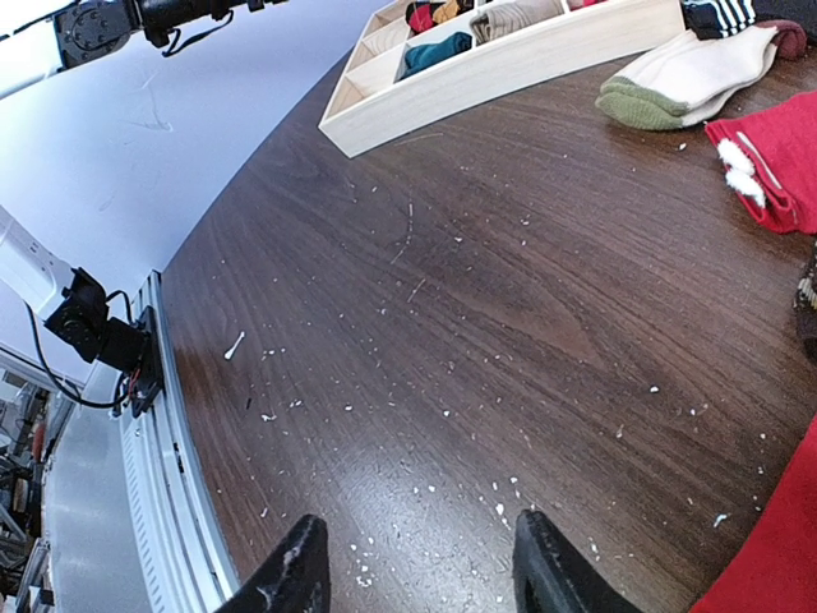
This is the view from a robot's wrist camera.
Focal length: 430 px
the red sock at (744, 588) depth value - 4.2 in
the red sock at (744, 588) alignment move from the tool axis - right by 4.9 in and down by 2.2 in
